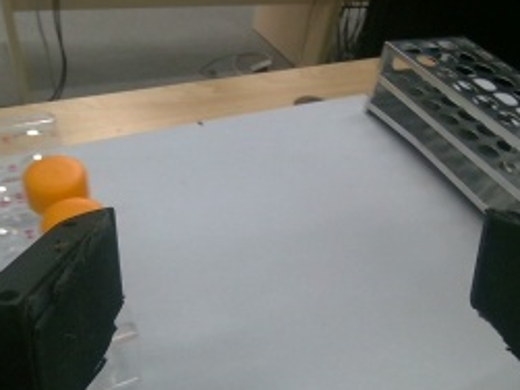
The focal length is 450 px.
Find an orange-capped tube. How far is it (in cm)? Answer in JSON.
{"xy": [54, 177], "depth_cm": 15.1}
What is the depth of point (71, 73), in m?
1.715
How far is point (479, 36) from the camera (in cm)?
116.4
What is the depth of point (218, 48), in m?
2.051
